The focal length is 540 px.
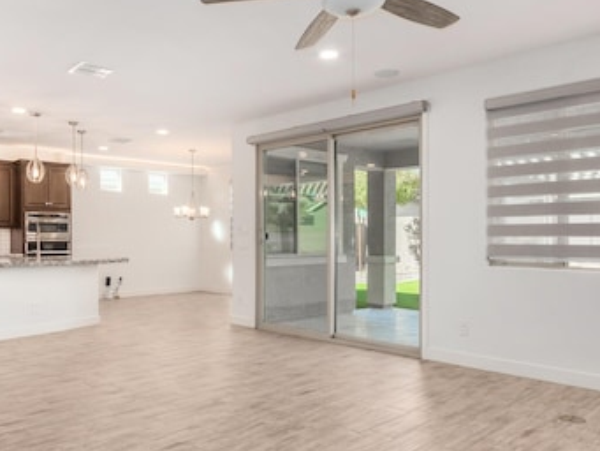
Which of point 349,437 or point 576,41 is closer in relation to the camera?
point 349,437

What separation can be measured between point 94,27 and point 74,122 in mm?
3657

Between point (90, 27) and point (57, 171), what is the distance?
6045 millimetres

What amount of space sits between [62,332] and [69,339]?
0.55 m

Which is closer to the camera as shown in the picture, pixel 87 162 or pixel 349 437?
pixel 349 437

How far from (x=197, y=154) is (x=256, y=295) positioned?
4142 millimetres

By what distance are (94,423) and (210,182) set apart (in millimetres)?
9157

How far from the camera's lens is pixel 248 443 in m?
3.20

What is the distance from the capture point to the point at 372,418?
3.67 meters

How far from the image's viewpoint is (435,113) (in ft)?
18.0

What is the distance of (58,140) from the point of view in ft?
28.5

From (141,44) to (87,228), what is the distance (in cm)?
682

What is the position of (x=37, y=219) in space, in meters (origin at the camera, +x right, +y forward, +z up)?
(-4.48, 8.91, 0.10)

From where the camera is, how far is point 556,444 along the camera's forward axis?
330 cm

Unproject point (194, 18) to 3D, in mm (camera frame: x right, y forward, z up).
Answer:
(-776, 3915, 1496)

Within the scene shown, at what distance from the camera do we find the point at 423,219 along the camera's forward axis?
220 inches

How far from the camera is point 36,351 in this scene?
5.62 m

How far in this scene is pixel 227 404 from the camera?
3938mm

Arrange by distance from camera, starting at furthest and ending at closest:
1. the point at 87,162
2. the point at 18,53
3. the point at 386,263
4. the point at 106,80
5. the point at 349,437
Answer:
the point at 87,162
the point at 386,263
the point at 106,80
the point at 18,53
the point at 349,437

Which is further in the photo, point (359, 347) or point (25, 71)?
point (359, 347)

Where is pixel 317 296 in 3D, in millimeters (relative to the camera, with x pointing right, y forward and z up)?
(202, 6756, -899)

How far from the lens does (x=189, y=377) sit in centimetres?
468

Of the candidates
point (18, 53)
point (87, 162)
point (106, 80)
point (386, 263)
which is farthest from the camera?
point (87, 162)
